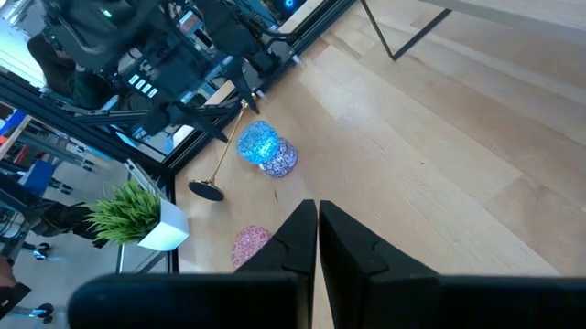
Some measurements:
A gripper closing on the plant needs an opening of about 4.5 inches.
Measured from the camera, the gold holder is 20.3 inches away.
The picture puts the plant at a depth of 18.7 inches.
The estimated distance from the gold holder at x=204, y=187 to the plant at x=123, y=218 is 5.3 inches.
